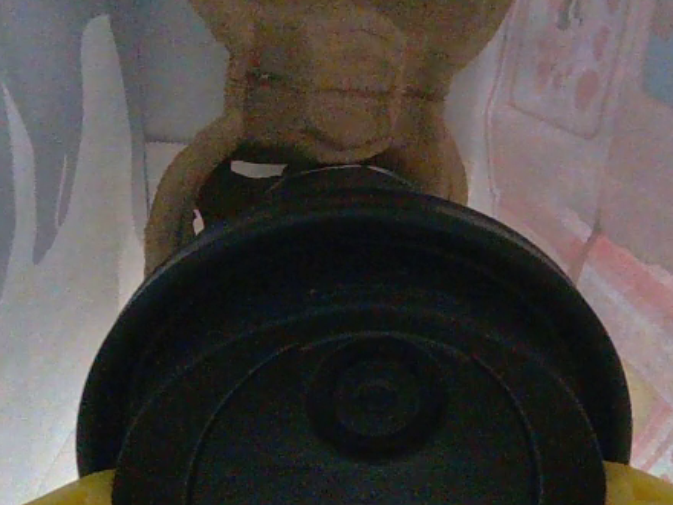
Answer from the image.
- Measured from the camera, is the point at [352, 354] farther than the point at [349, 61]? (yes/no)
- No.
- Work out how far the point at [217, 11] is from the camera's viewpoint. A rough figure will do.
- Approx. 10 cm.
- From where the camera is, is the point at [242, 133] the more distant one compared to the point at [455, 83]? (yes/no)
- No.
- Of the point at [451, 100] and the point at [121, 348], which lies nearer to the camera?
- The point at [121, 348].
